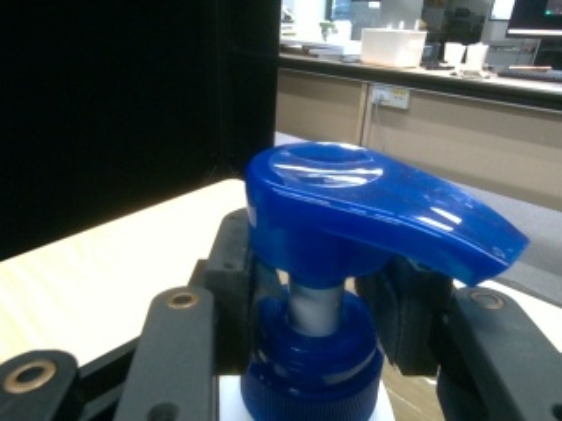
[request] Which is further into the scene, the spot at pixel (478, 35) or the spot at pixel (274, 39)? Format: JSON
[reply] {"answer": "spot at pixel (478, 35)"}
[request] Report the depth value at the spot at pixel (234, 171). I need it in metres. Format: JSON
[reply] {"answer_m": 1.69}
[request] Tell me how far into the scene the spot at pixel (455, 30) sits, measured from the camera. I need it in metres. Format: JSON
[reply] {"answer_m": 3.93}
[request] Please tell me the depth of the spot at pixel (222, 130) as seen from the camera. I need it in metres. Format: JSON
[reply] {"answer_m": 1.58}
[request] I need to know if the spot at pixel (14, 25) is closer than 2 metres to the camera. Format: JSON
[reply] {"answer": true}
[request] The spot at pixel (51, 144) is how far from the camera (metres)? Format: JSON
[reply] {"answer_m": 1.19}
